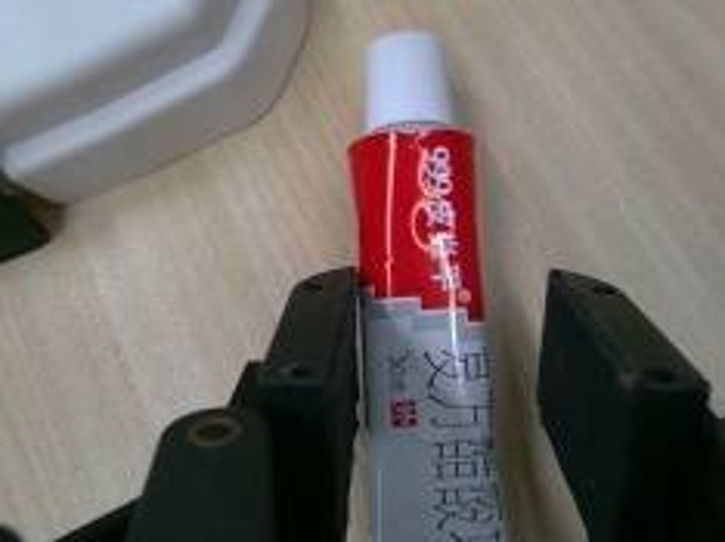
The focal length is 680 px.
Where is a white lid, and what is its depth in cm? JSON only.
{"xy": [410, 97], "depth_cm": 10.9}
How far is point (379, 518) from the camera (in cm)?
9.8
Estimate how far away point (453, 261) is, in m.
0.102
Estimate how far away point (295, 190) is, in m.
0.124
